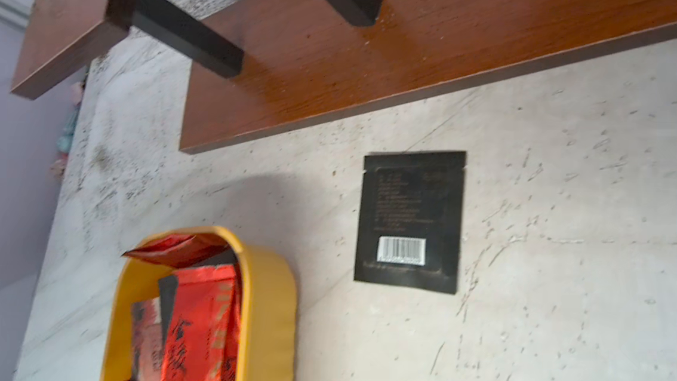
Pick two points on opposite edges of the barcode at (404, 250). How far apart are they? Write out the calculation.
Physical span ≈ 3.5 cm
Edge pixels: (377, 248), (425, 252)
Apparent span = √((425 − 377)² + (252 − 248)²) = 48 px
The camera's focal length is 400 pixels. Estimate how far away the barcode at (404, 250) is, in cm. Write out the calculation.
Distance from the camera = focal length × physical span ÷ apparent span = 400 × 3.5 ÷ 48 = 29.2 cm
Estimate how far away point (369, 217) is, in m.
0.30
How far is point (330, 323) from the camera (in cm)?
29.9
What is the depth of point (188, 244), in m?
0.29
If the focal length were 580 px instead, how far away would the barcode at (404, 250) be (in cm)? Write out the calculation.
Distance from the camera = focal length × physical span ÷ apparent span = 580 × 3.5 ÷ 48 = 42.3 cm
